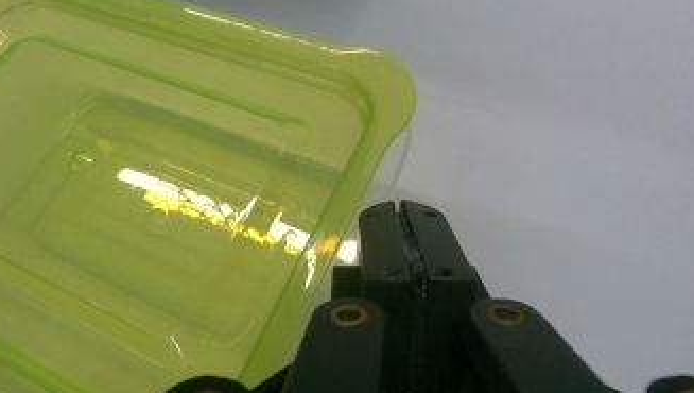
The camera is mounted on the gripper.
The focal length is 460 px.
how far between the spot at (457, 264) and the spot at (548, 228)
Report lengths in millimeters.
Answer:
86
Locate the container and estimate the distance from the camera (millimeters).
Answer:
(122, 204), 176mm
